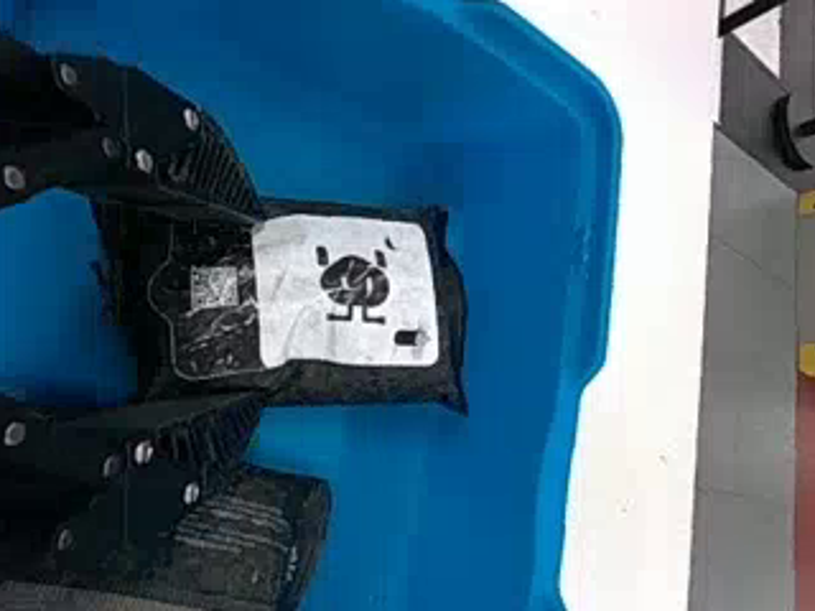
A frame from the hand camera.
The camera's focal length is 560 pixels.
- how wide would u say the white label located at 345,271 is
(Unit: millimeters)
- 68 mm
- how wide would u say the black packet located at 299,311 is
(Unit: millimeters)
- 75 mm
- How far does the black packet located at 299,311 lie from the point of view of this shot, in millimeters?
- 197 mm
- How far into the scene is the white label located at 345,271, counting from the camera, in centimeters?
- 20.7 cm
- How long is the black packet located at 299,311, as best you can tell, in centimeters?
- 13.1 cm
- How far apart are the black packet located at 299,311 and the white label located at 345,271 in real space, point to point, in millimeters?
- 23 mm
